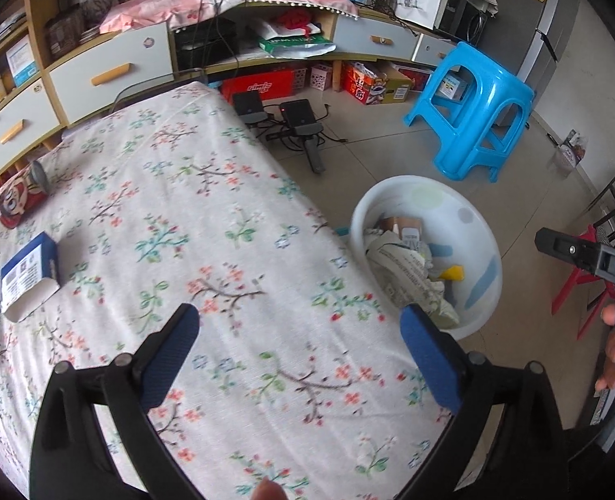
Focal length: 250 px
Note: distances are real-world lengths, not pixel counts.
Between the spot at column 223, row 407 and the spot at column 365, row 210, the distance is 208 mm.
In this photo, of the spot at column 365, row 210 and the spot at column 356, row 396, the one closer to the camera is the spot at column 356, row 396.
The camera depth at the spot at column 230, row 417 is 127 mm.
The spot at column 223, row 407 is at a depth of 130 mm.
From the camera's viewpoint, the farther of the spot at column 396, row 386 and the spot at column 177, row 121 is the spot at column 177, row 121.
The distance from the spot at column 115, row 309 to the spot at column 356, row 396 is 185 mm.
